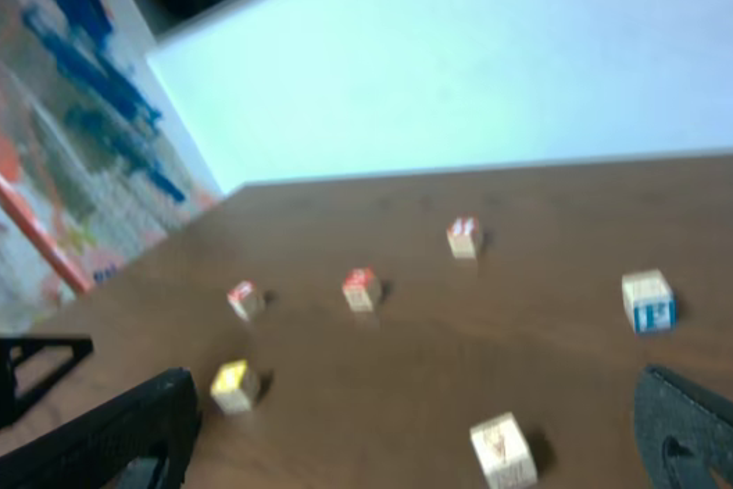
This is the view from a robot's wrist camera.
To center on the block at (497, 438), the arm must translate right.
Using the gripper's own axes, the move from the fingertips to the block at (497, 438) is 5.6 cm right, 16.5 cm down and 13.6 cm forward.
